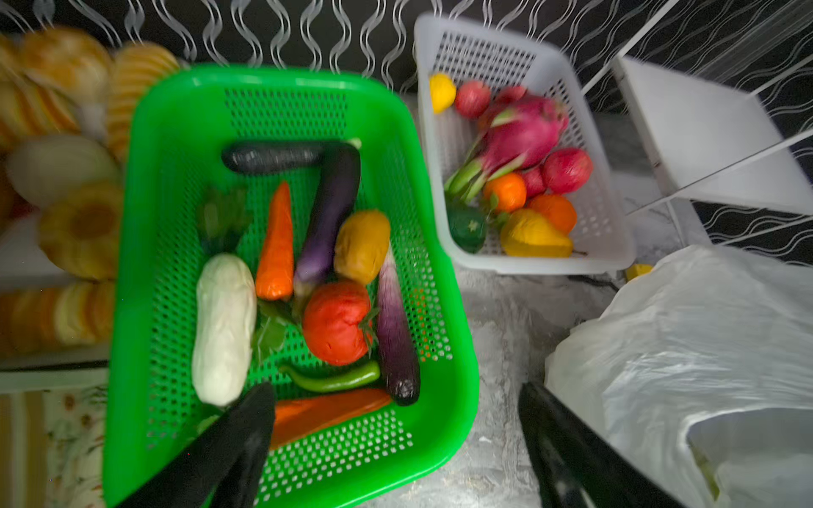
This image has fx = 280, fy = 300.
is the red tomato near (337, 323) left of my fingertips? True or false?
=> true
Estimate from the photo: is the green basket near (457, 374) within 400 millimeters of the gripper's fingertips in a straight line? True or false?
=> true
